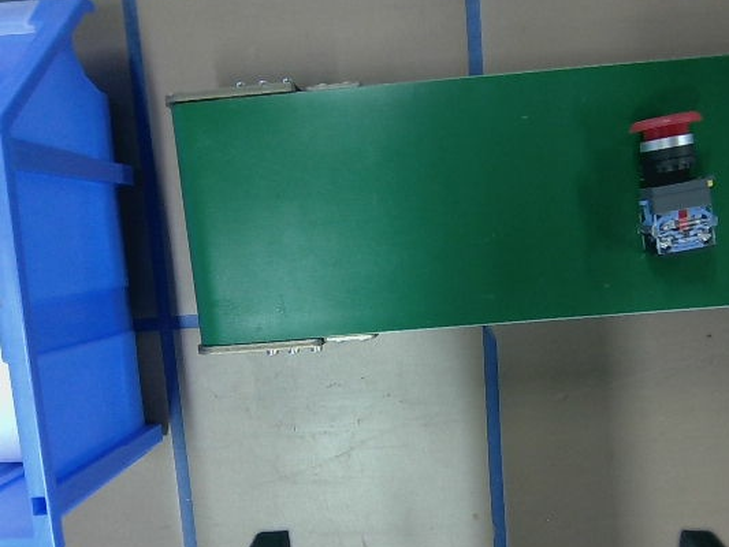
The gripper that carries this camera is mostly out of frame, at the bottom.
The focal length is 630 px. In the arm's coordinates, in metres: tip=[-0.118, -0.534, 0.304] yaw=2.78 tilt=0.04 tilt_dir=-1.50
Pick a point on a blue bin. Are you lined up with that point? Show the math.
Blue bin: at (74, 415)
Going straight down, the gripper lands at: (468, 360)
Offset right in the image ≈ -0.240 m
Offset up in the image ≈ -0.015 m
Image right, in the arm's axes = (cos(yaw), sin(yaw)) = (cos(2.78), sin(2.78)) = (-0.935, 0.354)
Image up, in the arm's axes = (-sin(yaw), cos(yaw)) = (-0.354, -0.935)
Move = offset right × image right + offset up × image up = -0.240 × (-0.935, 0.354) + (-0.015) × (-0.354, -0.935) = (0.230, -0.071) m
Target = tip + move = (-0.118, -0.534) + (0.230, -0.071) = (0.112, -0.605) m
Distance to move = √(0.230² + (-0.071)²) = 0.241 m
Lined up (within 0.02 m)? 0.241 ≥ 0.02, so no
